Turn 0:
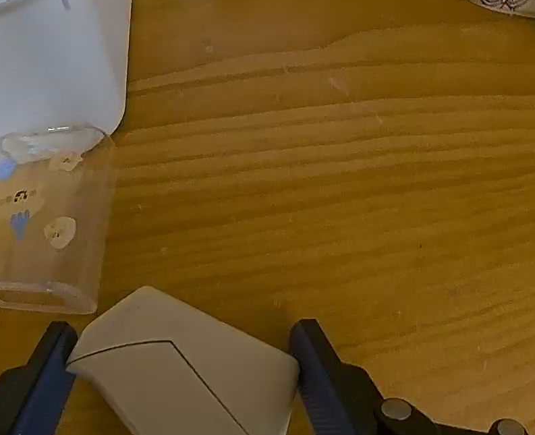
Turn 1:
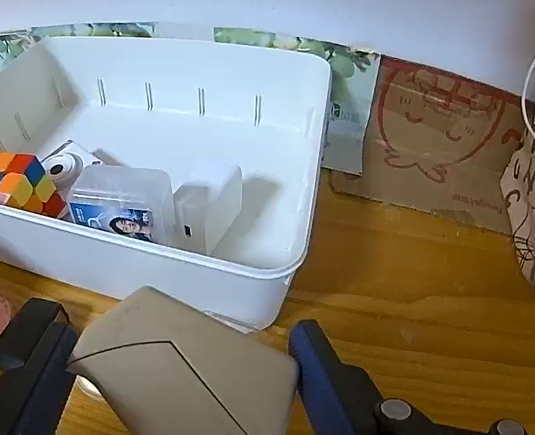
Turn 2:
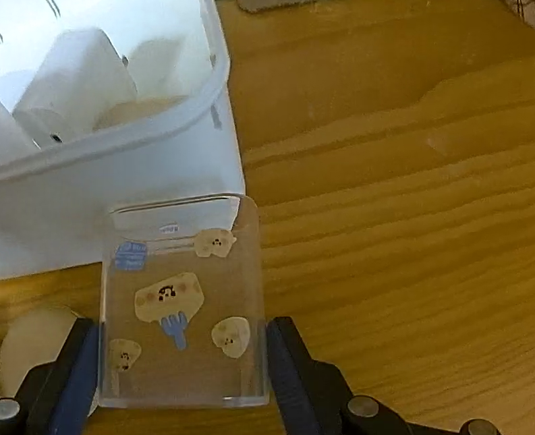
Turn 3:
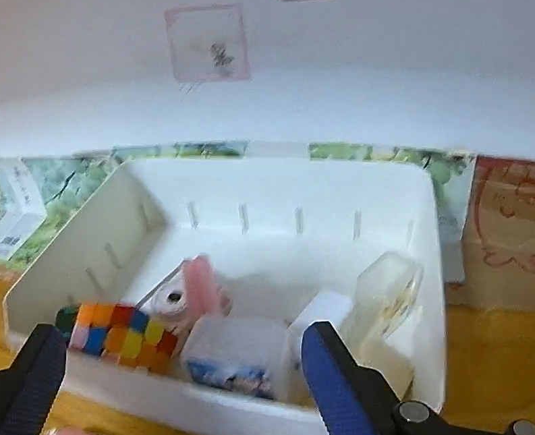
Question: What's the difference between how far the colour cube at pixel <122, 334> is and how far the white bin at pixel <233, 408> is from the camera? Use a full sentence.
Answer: The depth of the colour cube at pixel <122, 334> exceeds that of the white bin at pixel <233, 408> by 1.9 inches.

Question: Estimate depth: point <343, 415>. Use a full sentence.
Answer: The distance between the camera and point <343, 415> comes out to 3.4 inches.

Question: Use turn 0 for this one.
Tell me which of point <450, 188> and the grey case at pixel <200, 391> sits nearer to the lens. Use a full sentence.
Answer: In the depth comparison of point <450, 188> and the grey case at pixel <200, 391>, the closer one is the grey case at pixel <200, 391>.

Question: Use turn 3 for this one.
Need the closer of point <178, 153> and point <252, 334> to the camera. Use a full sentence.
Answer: Of the two, point <178, 153> and point <252, 334>, the one nearest the camera is point <252, 334>.

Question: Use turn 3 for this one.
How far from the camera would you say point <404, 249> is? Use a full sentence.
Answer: Point <404, 249> sits 15.5 inches from the camera.

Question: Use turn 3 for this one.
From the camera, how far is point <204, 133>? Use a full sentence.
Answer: The distance between the lens and point <204, 133> is 15.5 inches.

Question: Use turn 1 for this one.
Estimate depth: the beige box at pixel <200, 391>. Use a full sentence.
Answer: Measured from the camera, the beige box at pixel <200, 391> is 3.7 inches away.

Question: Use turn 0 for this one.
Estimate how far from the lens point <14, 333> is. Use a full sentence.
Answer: The camera depth at point <14, 333> is 4.8 inches.

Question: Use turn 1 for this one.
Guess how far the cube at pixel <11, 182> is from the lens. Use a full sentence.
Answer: Relative to the camera, the cube at pixel <11, 182> sits at a depth of 9.7 inches.

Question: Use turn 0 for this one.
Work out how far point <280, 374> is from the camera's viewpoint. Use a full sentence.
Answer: Point <280, 374> lies at roughly 4.0 inches from the camera.

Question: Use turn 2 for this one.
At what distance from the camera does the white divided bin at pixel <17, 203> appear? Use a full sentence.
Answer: From the look of it, the white divided bin at pixel <17, 203> is 4.5 inches from the camera.

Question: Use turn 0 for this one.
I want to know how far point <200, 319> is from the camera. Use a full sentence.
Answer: Measured from the camera, point <200, 319> is 4.1 inches away.

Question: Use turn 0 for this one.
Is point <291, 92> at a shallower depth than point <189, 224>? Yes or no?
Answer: no

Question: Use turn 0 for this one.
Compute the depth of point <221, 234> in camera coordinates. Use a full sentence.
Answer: Measured from the camera, point <221, 234> is 5.7 inches away.

